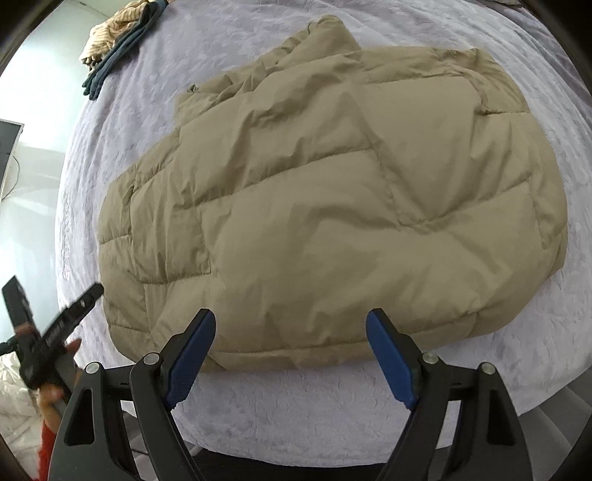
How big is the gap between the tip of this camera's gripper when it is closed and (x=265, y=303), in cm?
3.2

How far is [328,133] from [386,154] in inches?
1.58

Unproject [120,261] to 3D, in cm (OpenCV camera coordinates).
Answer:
(-21.1, 0.9, 22.6)

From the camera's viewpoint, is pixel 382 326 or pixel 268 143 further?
pixel 268 143

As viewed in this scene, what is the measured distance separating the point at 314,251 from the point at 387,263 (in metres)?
0.046

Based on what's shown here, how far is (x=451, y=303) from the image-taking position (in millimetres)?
112

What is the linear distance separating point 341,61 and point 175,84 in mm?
390

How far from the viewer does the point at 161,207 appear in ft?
0.633

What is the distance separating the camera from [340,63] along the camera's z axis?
4.88 inches

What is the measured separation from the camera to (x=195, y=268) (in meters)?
0.186

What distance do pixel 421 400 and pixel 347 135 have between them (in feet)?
0.477

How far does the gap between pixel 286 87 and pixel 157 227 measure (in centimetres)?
17.2

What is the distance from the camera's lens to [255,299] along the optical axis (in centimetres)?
15.7

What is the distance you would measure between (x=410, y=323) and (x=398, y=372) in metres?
0.069

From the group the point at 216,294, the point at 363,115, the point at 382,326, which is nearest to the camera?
the point at 382,326

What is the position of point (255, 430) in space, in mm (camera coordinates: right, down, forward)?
(-49, 257, 252)

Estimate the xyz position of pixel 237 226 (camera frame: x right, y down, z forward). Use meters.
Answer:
(-0.037, -0.019, 0.160)

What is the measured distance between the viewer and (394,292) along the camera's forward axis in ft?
0.414

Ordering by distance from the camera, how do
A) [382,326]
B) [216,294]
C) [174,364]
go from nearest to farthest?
[174,364] → [382,326] → [216,294]

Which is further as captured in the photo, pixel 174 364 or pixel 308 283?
pixel 308 283

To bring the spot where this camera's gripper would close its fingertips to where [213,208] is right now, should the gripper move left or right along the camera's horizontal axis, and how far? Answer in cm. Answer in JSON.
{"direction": "left", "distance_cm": 6.2}

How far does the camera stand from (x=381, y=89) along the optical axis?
121 millimetres

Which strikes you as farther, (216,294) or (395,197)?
(216,294)

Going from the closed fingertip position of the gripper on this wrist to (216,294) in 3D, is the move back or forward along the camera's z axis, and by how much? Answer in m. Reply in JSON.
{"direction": "forward", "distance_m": 0.041}

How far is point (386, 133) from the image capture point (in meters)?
0.119

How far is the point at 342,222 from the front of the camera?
0.137 metres

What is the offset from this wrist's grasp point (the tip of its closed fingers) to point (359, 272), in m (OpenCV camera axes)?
(0.042, -0.025, 0.005)
